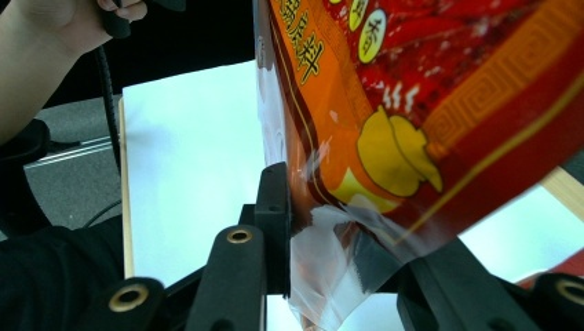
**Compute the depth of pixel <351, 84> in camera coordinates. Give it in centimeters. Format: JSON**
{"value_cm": 5.8}

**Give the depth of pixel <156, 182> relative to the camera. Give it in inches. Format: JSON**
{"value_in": 15.7}

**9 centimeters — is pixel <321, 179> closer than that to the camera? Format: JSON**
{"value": true}

